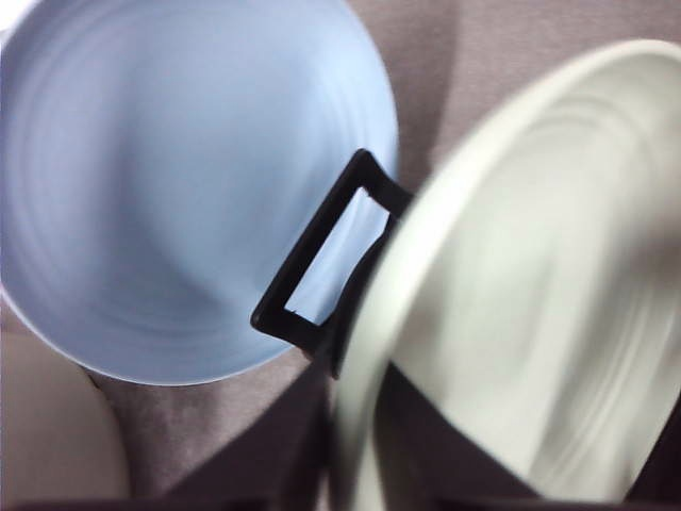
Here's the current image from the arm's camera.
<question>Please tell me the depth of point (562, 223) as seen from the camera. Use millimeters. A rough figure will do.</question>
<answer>Around 166 mm</answer>
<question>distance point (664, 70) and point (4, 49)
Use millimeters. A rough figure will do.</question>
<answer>Around 211 mm</answer>
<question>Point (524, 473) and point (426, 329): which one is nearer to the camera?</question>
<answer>Point (426, 329)</answer>
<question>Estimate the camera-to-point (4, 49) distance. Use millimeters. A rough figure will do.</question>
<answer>Around 160 mm</answer>
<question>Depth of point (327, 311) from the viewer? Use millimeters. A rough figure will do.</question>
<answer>Around 272 mm</answer>
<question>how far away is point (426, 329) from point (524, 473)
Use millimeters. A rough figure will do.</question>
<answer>Around 86 mm</answer>
